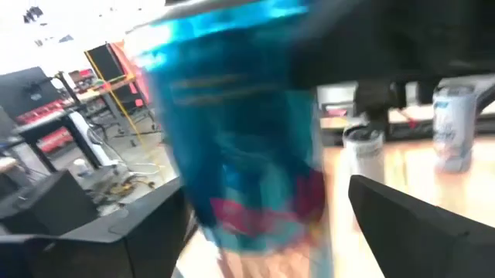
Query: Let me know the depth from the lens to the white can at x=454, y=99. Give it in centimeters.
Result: 40.6 centimeters, roughly.
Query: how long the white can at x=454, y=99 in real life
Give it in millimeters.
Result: 159 millimeters end to end.
